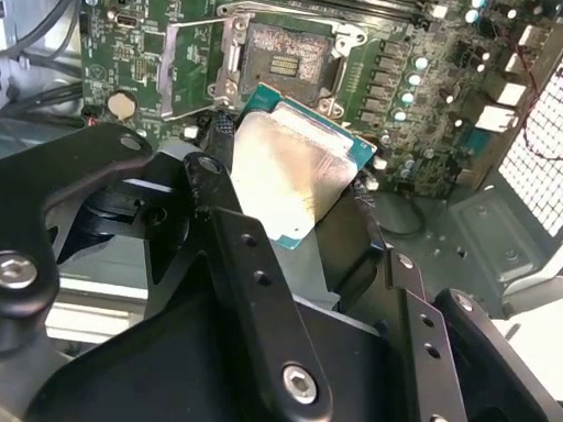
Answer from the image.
<question>Which is at less depth: point (544, 415) or point (34, 109)?</question>
<answer>Point (544, 415)</answer>
<question>Distance of point (544, 415) relative to point (34, 109)?</question>
<answer>Approximately 370 millimeters</answer>
<question>How far from point (362, 253) is point (206, 89)?</question>
<answer>Approximately 227 millimeters</answer>
<question>Which one is more distant from the lens: point (435, 281) or point (138, 326)?</question>
<answer>Point (435, 281)</answer>
<question>What's the difference between how far point (206, 89) is and how far point (103, 285) is from the camera?</question>
<answer>Approximately 89 millimeters</answer>
<question>depth of point (362, 253)</question>
<answer>Approximately 128 millimeters</answer>
<question>Tell me the distance between point (103, 285) and point (435, 281).</question>
<answer>Approximately 210 millimeters</answer>
